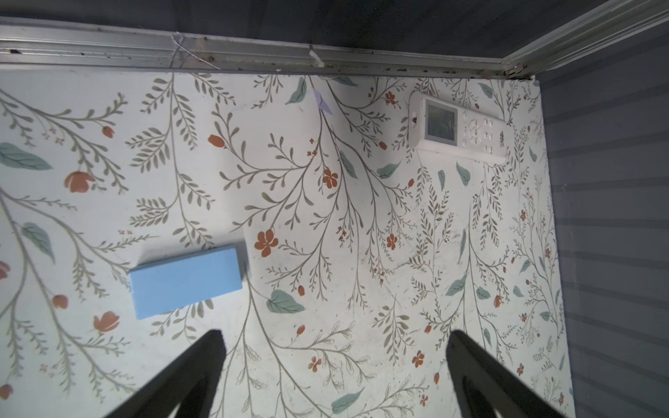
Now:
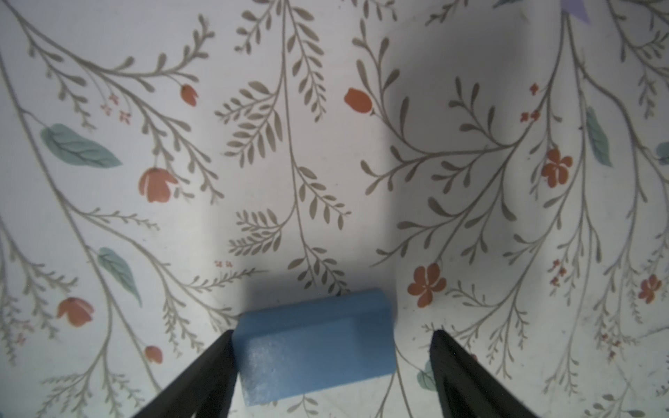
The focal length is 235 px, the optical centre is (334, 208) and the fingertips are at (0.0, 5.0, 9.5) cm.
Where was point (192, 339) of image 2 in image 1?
[96, 287]
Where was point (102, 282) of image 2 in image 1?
[22, 247]
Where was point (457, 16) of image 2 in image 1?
[267, 106]
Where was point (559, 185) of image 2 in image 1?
[333, 187]
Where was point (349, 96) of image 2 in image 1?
[211, 138]
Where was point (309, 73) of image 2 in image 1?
[187, 125]
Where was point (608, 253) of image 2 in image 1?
[366, 223]
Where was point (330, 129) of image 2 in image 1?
[200, 154]
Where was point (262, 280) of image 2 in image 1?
[153, 243]
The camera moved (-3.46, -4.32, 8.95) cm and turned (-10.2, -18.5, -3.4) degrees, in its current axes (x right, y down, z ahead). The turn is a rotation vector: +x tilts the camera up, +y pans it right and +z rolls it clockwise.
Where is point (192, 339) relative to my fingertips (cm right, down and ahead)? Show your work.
Match in image 1: (96, 287)
Lens distortion: small
Without the rotation = (96, 287) rotated by (10.2, 18.5, 3.4) degrees = (218, 222)
Disparity in y = 222 - 339 = -117 px
Pixels from centre = 222 - 208 = 14 px
Depth = (focal length * move down - pixels from centre * move ahead) / disparity = (235 * (-4.32) - 14 * 8.95) / (-117) = (-1015.2 - 125.3) / (-117) = -1140.5 / (-117) = 9.7 cm
Right of the camera ≈ -5.9 cm
Down from the camera ≈ 5.1 cm
Offset = (right, down, depth) - fingertips = (-5.9, 5.1, 9.7) - (0.0, 5.0, 9.5) = (-5.9, 0.1, 0.2) cm
Is that point where the fingertips would close? no
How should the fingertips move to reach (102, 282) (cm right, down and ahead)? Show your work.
Match in image 1: (22, 247)
Lens distortion: small
Without the rotation = (22, 247) rotated by (10.2, 18.5, 3.4) degrees = (173, 188)
Disparity in y = 188 - 282 = -94 px
Pixels from centre = 188 - 208 = -20 px
Depth = (focal length * move down - pixels from centre * move ahead) / disparity = (235 * (-4.32) - (-20) * 8.95) / (-94) = (-1015.2 - (-179)) / (-94) = -836.2 / (-94) = 8.9 cm
Right of the camera = (x - centre x) * depth / focal length = (102 - 334) * 8.9 / 235 = -8.8 cm
Down from the camera = (y - centre y) * depth / focal length = (282 - 208) * 8.9 / 235 = 2.8 cm
Offset = (right, down, depth) - fingertips = (-8.8, 2.8, 8.9) - (0.0, 5.0, 9.5) = (-8.8, -2.2, -0.6) cm
Is that point where the fingertips would close? no
